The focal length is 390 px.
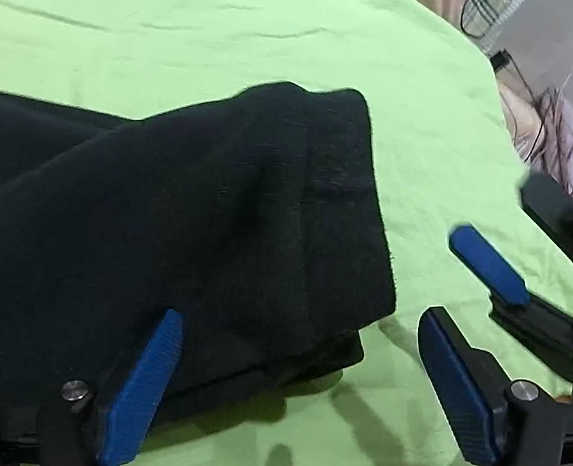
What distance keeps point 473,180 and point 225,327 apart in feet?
1.20

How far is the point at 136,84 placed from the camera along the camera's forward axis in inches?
9.52

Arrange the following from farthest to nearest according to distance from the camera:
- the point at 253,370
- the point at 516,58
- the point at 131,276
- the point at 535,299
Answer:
the point at 516,58 → the point at 535,299 → the point at 253,370 → the point at 131,276

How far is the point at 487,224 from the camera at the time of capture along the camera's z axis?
1.214 feet

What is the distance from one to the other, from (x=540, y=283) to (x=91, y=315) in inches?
17.97

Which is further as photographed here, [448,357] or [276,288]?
[276,288]

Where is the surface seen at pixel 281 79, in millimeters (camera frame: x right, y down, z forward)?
(-5, -129, 311)

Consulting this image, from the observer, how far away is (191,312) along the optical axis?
12.6 centimetres

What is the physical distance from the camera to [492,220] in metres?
0.38

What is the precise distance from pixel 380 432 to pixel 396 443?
0.043 feet

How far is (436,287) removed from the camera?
0.28m

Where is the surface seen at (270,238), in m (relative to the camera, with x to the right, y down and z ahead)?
(-0.005, 0.002, 0.128)

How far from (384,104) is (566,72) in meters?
1.20

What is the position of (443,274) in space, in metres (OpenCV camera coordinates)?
(0.123, 0.034, 0.292)

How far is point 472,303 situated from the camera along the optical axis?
0.29 m

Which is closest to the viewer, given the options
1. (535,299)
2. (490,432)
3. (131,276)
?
(490,432)

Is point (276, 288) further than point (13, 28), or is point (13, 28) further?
point (13, 28)

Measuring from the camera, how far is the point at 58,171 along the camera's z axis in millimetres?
107

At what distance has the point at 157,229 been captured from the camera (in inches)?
4.57

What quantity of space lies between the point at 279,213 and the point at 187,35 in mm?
234

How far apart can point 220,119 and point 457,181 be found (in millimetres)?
323

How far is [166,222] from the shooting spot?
0.384ft

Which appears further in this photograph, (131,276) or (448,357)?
(131,276)
